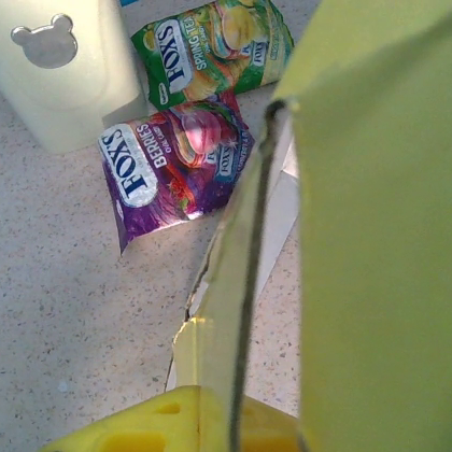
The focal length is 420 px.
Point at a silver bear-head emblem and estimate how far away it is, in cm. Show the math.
Pixel: (50, 45)
Opposite edges: (24, 51), (73, 35)
Size in the image = √((73 − 24)² + (51 − 35)²) = 52 px
True size ≈ 4.0 cm
Depth = focal length × true size ÷ size in the image = 420 × 4.0 ÷ 52 = 32.3 cm
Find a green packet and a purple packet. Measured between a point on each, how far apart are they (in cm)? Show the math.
Green packet: pixel (216, 47), depth ≈ 42.4 cm
Purple packet: pixel (173, 161), depth ≈ 35.4 cm
Gap in the image plane ≈ 13.8 cm
Depth gap = 42.4 − 35.4 = 7.0 cm
Straight-line distance = √(gap in the image plane² + depth gap²) = √(13.8² + 7.0²) = 15.5 cm
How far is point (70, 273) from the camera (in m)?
0.366
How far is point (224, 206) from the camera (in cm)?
37.3
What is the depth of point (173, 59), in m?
0.435
